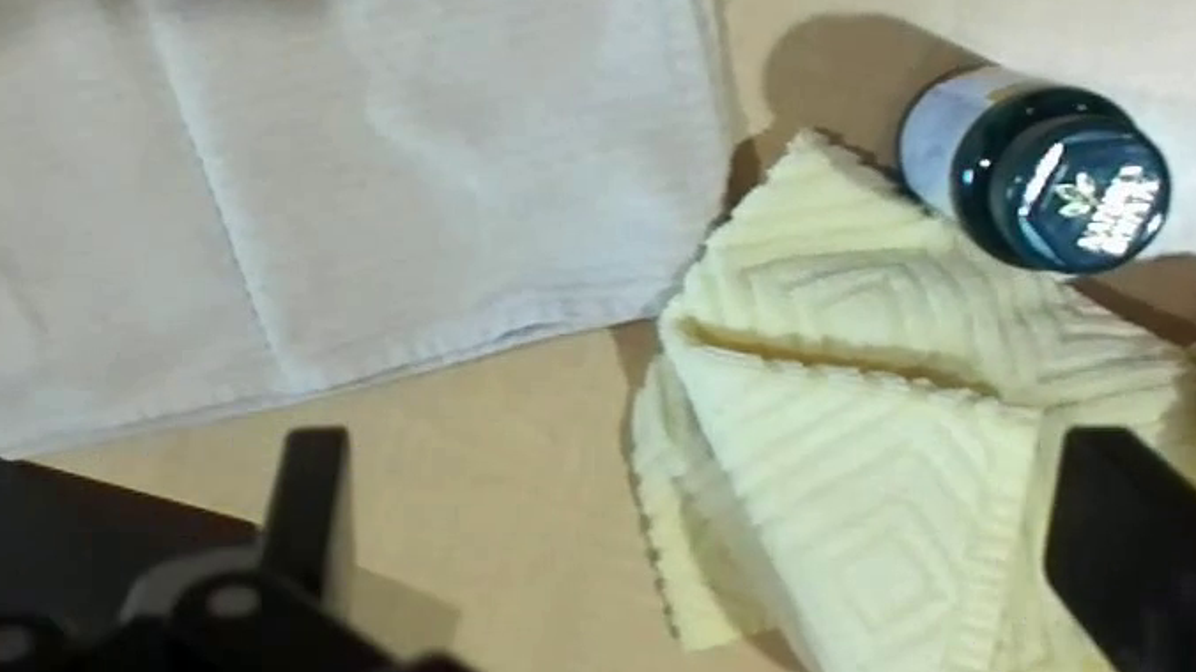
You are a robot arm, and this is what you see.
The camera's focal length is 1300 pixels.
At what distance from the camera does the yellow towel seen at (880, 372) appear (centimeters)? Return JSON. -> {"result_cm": 39.4}
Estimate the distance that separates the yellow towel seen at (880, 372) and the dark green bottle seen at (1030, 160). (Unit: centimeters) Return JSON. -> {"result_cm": 9.0}
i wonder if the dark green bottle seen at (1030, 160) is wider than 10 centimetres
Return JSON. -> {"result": false}
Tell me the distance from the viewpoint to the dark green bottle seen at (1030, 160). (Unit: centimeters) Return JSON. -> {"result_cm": 32.5}
